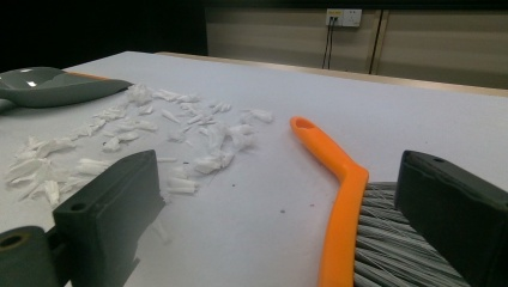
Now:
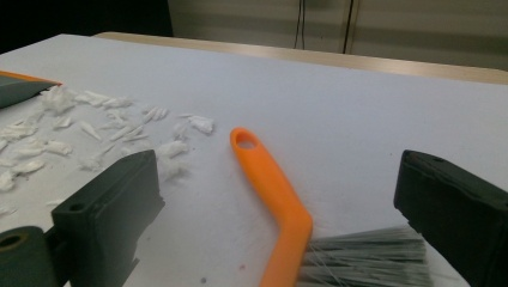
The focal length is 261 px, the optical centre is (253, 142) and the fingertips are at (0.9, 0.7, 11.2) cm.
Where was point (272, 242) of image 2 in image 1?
[335, 191]
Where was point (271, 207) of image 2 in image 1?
[332, 167]
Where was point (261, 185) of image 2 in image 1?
[322, 153]
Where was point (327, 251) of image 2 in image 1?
[383, 190]
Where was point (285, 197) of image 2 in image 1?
[344, 159]
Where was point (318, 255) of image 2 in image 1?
[376, 192]
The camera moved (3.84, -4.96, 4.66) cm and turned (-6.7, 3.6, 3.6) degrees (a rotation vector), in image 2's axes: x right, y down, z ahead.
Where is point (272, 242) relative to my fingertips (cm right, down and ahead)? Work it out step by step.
Match in image 1: (335, 191)
Lens distortion: small
Corrected for the turn = (335, 191) rotated by (6.7, -3.6, -3.6) degrees = (318, 155)
Shift in y = 155 - 242 = -87 px
Pixels from centre = 155 - 142 = 13 px
Depth = (focal length · move down - pixels from centre · move ahead) / shift = (261 · (-4.96) - 13 · 4.66) / (-87) = (-1294.56 - 60.58) / (-87) = -1355.14 / (-87) = 15.6 cm
Right of the camera = (x - centre x) · depth / focal length = (272 - 253) · 15.6 / 261 = 1.1 cm
Down from the camera = (y - centre y) · depth / focal length = (242 - 142) · 15.6 / 261 = 6.0 cm
Offset = (right, down, depth) - fingertips = (1.1, 6.0, 15.6) - (0.9, 0.7, 11.2) = (0.2, 5.3, 4.4) cm
Is that point where the fingertips would close? no
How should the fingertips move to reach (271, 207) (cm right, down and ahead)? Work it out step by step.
Match in image 1: (332, 167)
Lens distortion: small
Corrected for the turn = (332, 167) rotated by (6.7, -3.6, -3.6) degrees = (315, 132)
Shift in y = 132 - 207 = -75 px
Pixels from centre = 132 - 142 = -10 px
Depth = (focal length · move down - pixels from centre · move ahead) / shift = (261 · (-4.96) - (-10) · 4.66) / (-75) = (-1294.56 - (-46.6)) / (-75) = -1247.96 / (-75) = 16.6 cm
Right of the camera = (x - centre x) · depth / focal length = (271 - 253) · 16.6 / 261 = 1.1 cm
Down from the camera = (y - centre y) · depth / focal length = (207 - 142) · 16.6 / 261 = 4.1 cm
Offset = (right, down, depth) - fingertips = (1.1, 4.1, 16.6) - (0.9, 0.7, 11.2) = (0.2, 3.4, 5.4) cm
Is that point where the fingertips would close? no
